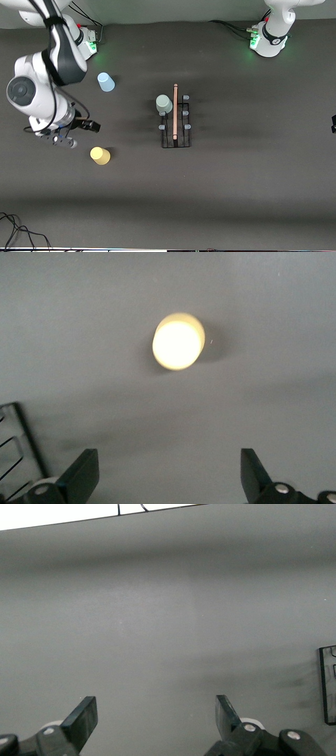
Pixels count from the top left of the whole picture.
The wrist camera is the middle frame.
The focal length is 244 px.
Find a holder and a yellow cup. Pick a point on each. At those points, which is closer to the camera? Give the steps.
Holder: pixel (6, 447), depth ~ 41.7 cm
Yellow cup: pixel (178, 341), depth ~ 28.4 cm
Comparison: 28.4 < 41.7
Closer to the camera: yellow cup
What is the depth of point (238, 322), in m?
0.364
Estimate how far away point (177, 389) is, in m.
0.390
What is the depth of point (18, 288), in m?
0.356
